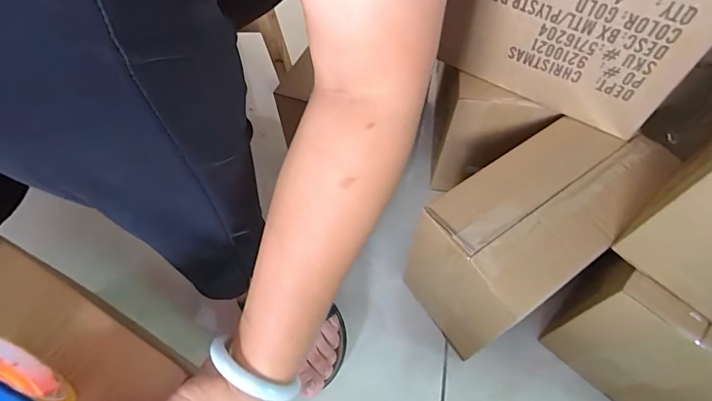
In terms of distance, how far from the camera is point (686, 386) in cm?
35.2

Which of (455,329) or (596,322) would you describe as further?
(455,329)

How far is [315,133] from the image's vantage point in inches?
9.96

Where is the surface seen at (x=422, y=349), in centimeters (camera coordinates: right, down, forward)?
(7.6, 17.1, 47.0)

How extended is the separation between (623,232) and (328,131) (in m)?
0.26

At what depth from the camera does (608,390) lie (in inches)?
17.14

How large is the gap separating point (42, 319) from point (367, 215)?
0.879 feet

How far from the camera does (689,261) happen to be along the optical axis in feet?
1.08

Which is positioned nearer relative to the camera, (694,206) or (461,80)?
(694,206)

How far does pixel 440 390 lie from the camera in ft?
1.49

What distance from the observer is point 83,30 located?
13.5cm

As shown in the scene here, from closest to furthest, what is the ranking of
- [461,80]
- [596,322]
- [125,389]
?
[125,389], [596,322], [461,80]

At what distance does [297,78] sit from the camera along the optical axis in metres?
0.43

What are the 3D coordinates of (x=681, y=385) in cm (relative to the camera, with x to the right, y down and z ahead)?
(28.4, 16.2, 35.8)

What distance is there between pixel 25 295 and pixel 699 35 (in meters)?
0.55

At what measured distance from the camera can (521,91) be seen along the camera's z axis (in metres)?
0.42

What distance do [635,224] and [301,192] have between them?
26.0 cm

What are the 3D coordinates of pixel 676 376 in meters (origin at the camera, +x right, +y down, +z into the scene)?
(0.276, 0.151, 0.353)

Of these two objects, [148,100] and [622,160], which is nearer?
[148,100]

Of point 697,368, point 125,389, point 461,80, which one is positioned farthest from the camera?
point 461,80

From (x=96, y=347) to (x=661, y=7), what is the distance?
488 mm

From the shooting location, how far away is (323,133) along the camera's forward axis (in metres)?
0.25

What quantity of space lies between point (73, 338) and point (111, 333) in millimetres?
26
